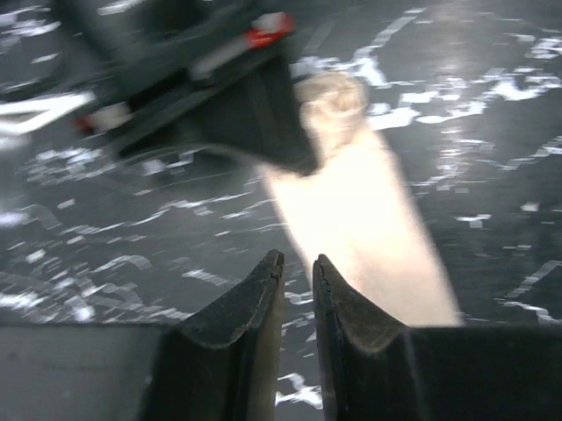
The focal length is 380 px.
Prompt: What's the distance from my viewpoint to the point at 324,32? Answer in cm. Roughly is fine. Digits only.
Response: 24

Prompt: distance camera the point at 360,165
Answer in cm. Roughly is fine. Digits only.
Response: 24

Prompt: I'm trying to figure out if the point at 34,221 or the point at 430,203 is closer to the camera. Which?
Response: point at 430,203

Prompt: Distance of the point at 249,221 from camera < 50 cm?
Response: yes

